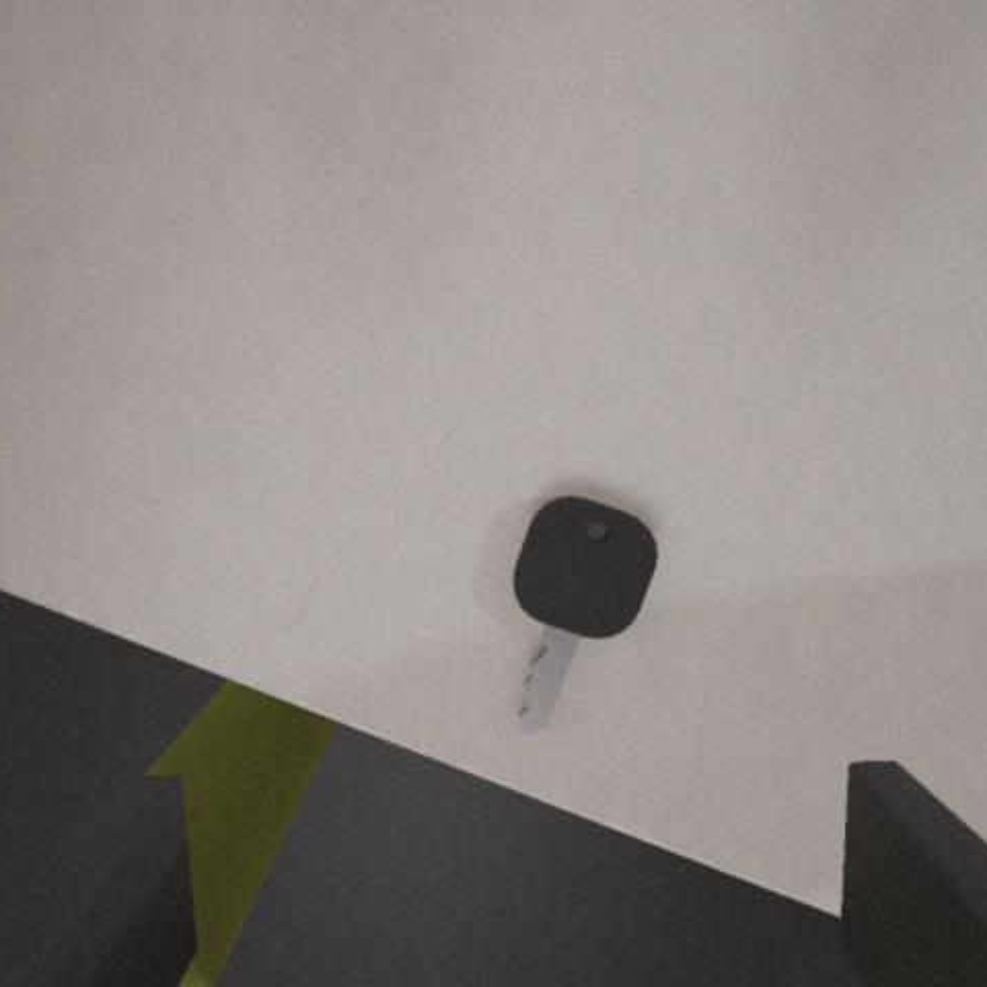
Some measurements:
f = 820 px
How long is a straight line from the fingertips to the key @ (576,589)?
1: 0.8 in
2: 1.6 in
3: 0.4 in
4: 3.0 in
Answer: 4: 3.0 in
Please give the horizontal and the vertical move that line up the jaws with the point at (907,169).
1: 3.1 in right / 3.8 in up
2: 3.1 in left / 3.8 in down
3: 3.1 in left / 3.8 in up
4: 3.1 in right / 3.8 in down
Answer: 1: 3.1 in right / 3.8 in up
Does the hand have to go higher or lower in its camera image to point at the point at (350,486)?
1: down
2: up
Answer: 2: up
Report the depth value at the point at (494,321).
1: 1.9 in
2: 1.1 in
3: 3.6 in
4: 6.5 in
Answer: 4: 6.5 in
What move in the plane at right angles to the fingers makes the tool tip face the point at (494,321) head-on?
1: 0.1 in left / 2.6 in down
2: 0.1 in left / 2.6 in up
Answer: 2: 0.1 in left / 2.6 in up
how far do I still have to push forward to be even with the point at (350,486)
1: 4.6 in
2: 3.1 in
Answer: 2: 3.1 in
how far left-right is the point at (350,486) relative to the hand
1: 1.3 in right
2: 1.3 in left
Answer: 2: 1.3 in left
